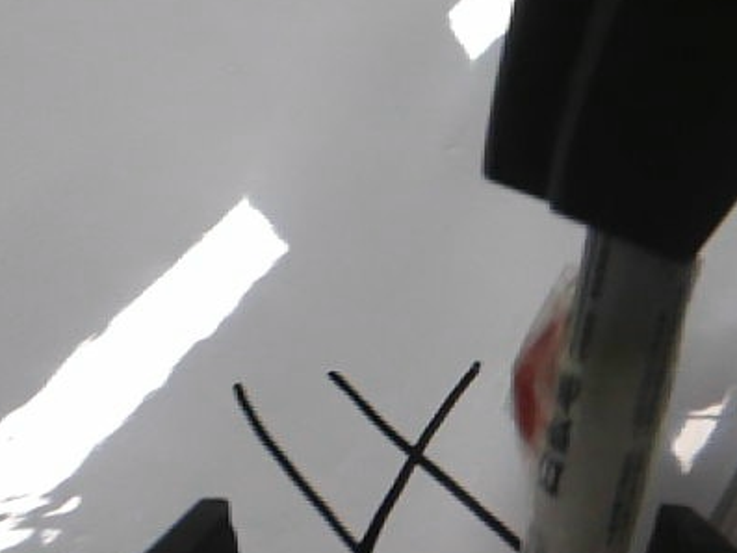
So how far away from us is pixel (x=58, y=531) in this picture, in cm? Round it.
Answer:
22
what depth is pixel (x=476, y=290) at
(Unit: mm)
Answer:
274
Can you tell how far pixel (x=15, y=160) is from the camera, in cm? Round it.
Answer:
28
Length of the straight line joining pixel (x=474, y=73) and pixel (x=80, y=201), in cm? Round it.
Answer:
14
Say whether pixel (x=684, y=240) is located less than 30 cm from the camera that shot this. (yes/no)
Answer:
Yes.
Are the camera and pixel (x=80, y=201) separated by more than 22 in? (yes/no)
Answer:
No.
